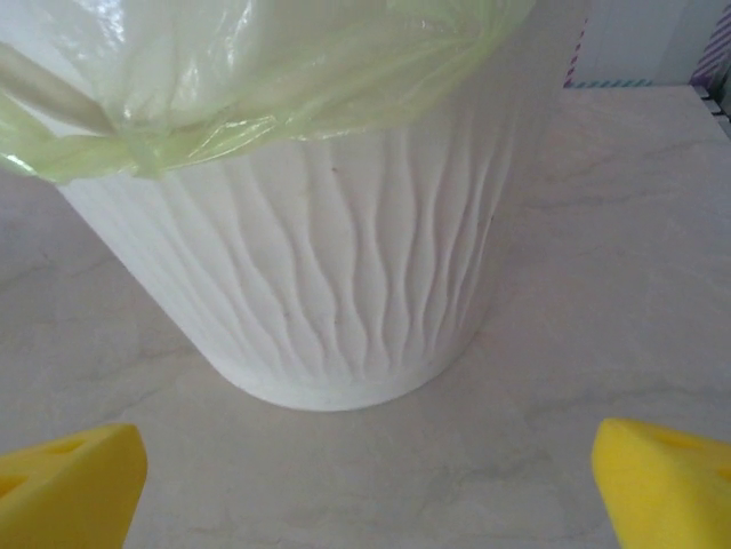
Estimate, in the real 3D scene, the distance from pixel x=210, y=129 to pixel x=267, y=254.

5.6 cm

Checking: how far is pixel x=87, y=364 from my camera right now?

30.3 cm

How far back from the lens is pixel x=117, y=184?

13.6 cm

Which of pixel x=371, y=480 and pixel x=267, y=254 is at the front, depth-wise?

pixel x=267, y=254

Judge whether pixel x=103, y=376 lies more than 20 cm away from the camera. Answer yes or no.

yes

